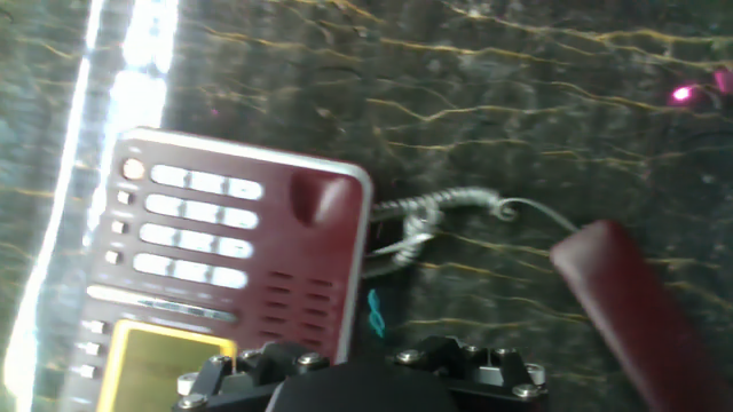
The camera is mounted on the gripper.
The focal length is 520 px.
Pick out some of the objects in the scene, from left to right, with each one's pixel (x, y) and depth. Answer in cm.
- red desk telephone: [203, 248]; 31.1 cm
- small teal object: [376, 321]; 35.3 cm
- dark red telephone handset: [654, 342]; 31.0 cm

